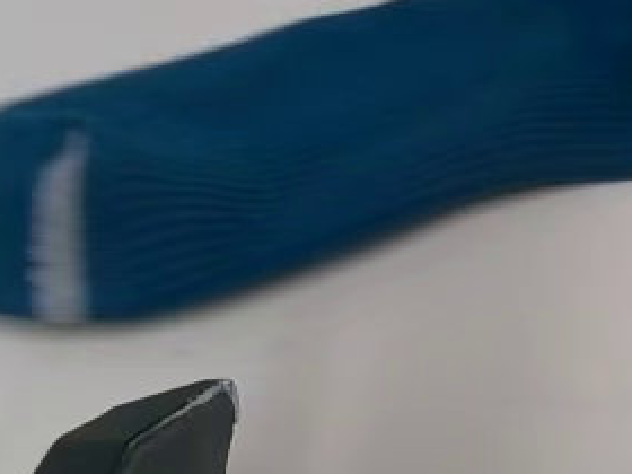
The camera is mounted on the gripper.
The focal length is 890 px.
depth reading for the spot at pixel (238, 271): 19.0cm
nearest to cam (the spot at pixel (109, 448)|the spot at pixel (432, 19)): the spot at pixel (109, 448)
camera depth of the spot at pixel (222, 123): 21.3cm
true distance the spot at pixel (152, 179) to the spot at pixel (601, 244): 9.9cm
